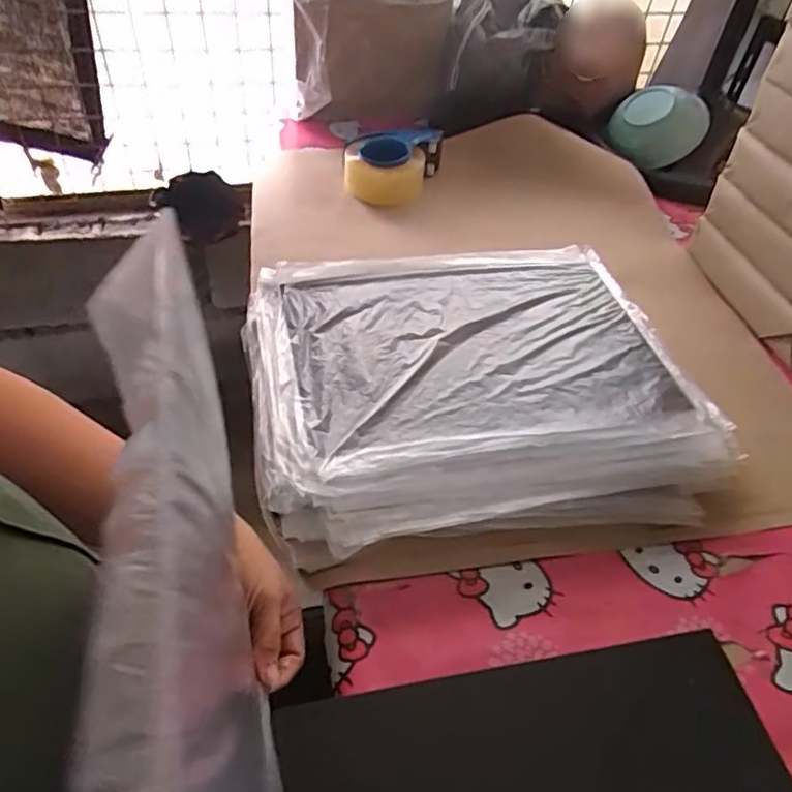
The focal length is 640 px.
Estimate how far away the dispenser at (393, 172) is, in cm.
100.1
